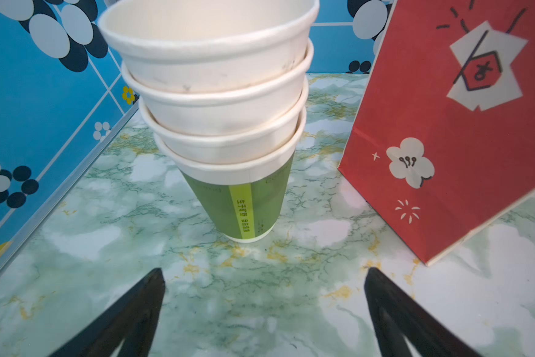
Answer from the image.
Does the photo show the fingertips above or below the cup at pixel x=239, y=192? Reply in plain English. The fingertips appear below the cup at pixel x=239, y=192 in the photo.
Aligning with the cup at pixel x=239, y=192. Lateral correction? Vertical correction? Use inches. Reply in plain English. You point straight at the cup at pixel x=239, y=192 after moving 0.5 inches to the left and 0.9 inches up.
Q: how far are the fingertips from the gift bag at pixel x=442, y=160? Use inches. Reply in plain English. The distance from the fingertips to the gift bag is 5.3 inches.
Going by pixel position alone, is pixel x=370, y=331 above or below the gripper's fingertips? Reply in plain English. Pixel x=370, y=331 appears below the gripper's fingertips in the frame.
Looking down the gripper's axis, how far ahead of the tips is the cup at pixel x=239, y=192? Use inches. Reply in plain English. The approach-axis offset between the TCP and the cup at pixel x=239, y=192 is 1.2 inches.
